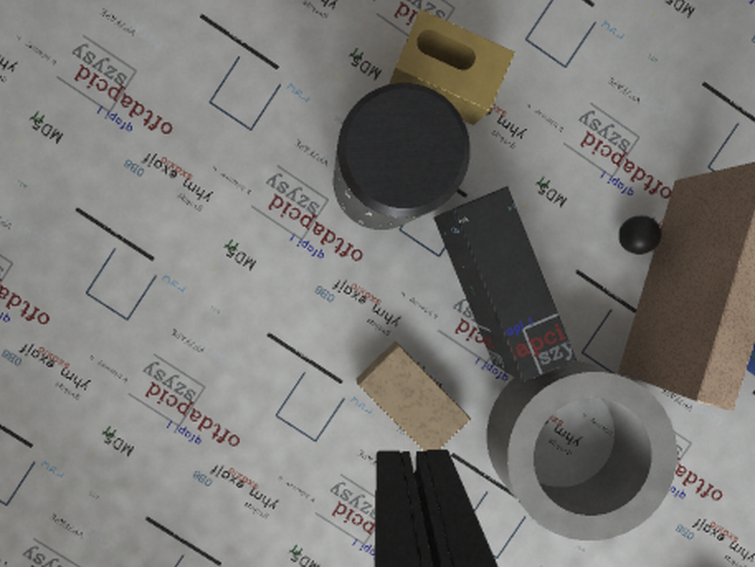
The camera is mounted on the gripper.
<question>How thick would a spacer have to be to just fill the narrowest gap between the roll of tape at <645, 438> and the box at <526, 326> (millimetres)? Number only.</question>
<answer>12</answer>
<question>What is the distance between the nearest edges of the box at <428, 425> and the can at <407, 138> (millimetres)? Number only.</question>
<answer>77</answer>
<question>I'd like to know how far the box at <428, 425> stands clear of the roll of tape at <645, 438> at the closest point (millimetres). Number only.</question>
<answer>18</answer>
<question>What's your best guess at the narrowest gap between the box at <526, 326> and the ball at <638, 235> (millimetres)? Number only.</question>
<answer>75</answer>
